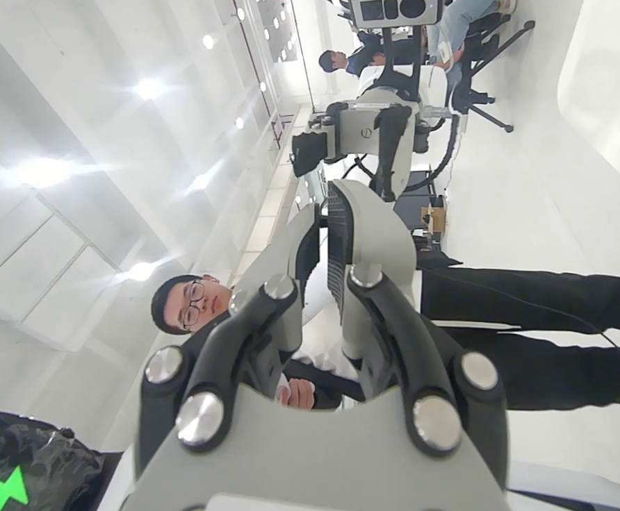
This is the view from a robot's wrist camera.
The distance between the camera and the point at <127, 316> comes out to 3.77 m.
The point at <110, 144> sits 3.27 m from the camera.
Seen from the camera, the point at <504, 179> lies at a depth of 2.25 m.
